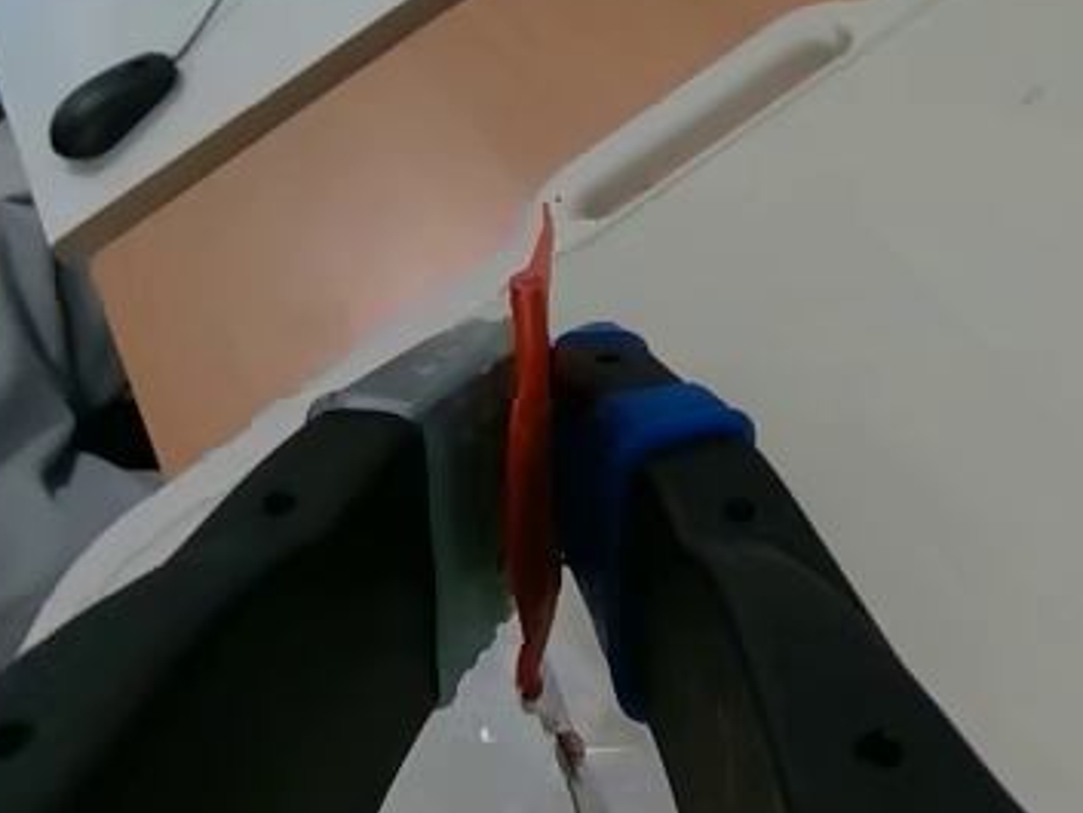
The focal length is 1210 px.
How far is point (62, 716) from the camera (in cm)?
6.6
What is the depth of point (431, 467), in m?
0.10
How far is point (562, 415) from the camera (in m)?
0.12
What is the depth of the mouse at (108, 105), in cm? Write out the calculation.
Real size ≈ 10.4 cm
Endpoints: (56, 152), (164, 56)
Size in pixels = √((164 − 56)² + (152 − 56)²) = 144 px
Distance = focal length × real size / size in pixels = 1210 × 10.4 / 144 = 87.4 cm
